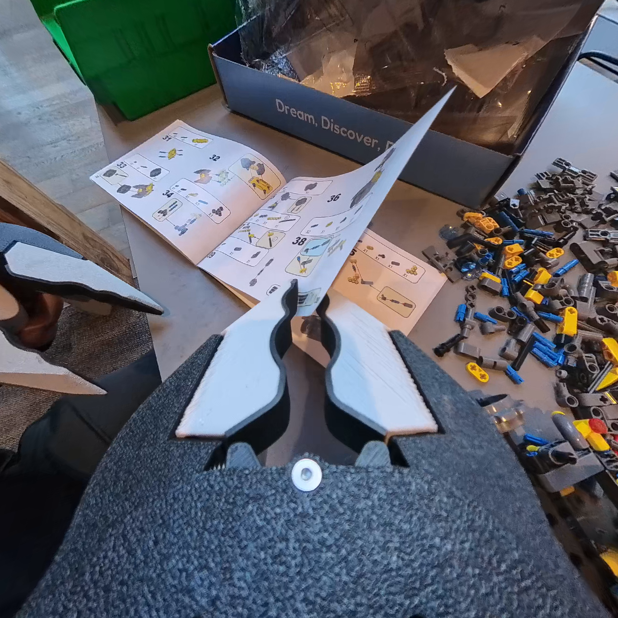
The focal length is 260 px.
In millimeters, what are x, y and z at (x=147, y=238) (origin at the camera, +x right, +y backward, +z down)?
(-158, -255, -69)

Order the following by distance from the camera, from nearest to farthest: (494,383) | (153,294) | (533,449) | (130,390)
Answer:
(533,449)
(494,383)
(153,294)
(130,390)

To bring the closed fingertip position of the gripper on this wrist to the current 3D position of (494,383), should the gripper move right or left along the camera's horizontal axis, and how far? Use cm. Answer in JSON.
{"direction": "right", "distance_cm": 13.2}

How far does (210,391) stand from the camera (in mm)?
73

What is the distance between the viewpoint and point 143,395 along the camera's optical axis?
0.315m

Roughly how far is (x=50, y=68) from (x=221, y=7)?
263.7cm

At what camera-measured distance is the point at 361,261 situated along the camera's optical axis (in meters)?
0.226

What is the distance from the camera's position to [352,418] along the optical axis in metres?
0.068

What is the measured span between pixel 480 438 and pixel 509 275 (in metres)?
0.203

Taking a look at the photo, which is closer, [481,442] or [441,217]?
[481,442]

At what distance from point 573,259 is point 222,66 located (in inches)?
15.24

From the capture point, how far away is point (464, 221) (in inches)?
9.49

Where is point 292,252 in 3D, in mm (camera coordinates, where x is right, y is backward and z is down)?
(-14, -217, -47)

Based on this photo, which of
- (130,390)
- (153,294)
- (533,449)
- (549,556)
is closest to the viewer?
(549,556)

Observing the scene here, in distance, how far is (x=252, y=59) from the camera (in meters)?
0.266

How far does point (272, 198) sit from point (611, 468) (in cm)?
29.2

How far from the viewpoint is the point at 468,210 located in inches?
9.48

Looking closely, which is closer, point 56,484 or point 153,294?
point 153,294

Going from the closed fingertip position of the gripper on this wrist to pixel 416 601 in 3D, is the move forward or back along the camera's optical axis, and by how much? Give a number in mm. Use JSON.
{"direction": "back", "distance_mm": 115}

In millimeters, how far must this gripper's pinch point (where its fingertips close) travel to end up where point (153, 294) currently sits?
156

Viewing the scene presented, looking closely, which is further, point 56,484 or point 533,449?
point 56,484

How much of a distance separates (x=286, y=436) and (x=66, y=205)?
65.62 inches

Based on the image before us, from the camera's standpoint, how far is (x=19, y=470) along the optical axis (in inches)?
11.24

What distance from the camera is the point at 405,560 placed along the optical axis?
1.62 inches

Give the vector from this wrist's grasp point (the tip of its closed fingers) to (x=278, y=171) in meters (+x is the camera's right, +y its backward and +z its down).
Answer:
(-0.030, -0.111, -0.126)

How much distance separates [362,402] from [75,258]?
23.3cm

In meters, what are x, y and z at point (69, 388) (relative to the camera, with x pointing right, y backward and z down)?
(-0.149, -0.161, 0.050)
